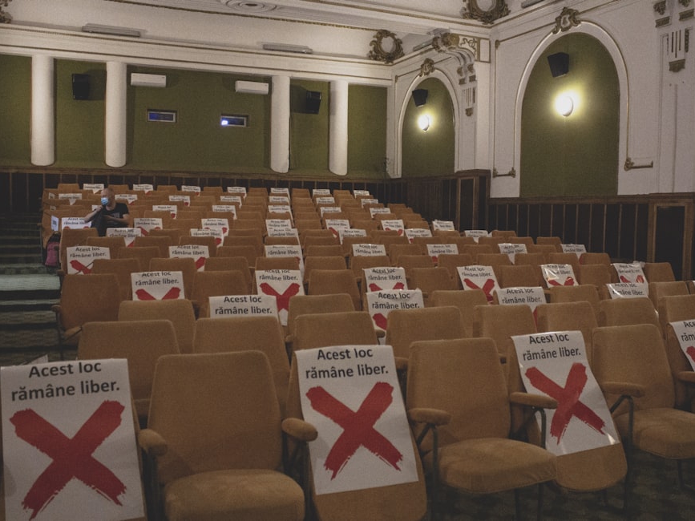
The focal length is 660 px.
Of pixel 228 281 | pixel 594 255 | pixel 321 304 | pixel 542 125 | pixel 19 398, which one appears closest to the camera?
pixel 19 398

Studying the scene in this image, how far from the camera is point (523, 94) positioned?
33.9 feet

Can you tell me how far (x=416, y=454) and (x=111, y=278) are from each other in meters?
3.00

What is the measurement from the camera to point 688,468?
3.20 metres

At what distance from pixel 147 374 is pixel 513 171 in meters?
8.59

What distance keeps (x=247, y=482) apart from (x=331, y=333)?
1.11 meters

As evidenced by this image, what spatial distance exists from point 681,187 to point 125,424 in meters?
7.23

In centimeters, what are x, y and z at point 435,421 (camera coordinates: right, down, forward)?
(31, 56, 231)

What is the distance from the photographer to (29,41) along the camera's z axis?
12.2 metres

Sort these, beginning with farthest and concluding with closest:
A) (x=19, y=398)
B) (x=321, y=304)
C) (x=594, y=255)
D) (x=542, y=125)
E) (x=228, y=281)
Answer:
1. (x=542, y=125)
2. (x=594, y=255)
3. (x=228, y=281)
4. (x=321, y=304)
5. (x=19, y=398)

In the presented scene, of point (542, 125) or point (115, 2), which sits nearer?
point (542, 125)

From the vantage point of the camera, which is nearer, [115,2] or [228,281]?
[228,281]

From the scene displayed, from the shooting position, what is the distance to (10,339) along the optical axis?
520 centimetres

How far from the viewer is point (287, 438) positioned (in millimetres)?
2446

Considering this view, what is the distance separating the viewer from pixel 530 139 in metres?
10.2

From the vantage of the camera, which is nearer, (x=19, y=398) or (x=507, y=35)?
(x=19, y=398)

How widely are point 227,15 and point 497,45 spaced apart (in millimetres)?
5510

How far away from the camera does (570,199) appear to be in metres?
9.40

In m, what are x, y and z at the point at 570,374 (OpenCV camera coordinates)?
(0.96, 0.49, 2.84)

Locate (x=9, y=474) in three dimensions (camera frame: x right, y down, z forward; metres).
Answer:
(-1.03, 0.65, 2.04)

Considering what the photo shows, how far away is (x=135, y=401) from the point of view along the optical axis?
9.55 feet

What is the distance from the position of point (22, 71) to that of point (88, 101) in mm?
1201

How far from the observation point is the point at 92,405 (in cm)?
220
